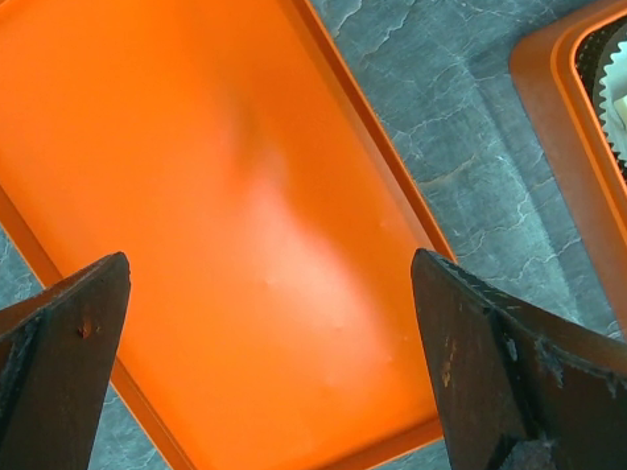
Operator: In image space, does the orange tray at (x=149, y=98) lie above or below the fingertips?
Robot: above
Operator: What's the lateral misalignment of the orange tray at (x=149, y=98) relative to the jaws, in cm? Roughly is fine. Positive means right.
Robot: -6
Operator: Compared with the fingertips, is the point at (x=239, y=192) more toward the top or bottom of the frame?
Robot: top
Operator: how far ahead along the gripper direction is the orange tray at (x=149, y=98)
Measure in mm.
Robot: 133
